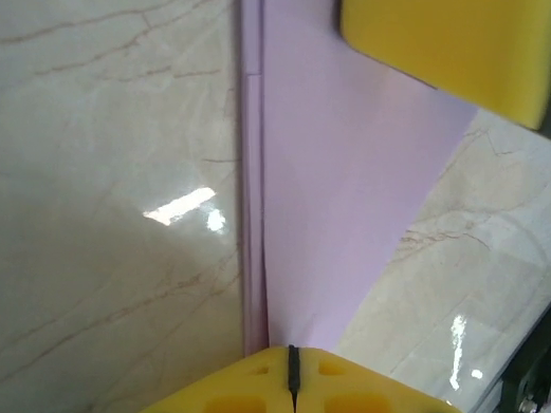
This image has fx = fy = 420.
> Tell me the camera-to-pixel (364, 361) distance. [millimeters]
126 mm
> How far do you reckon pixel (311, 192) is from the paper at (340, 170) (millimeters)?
10 mm
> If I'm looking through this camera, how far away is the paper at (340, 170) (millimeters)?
94 mm
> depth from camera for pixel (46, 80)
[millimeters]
53 mm
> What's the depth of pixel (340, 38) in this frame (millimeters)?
82 mm
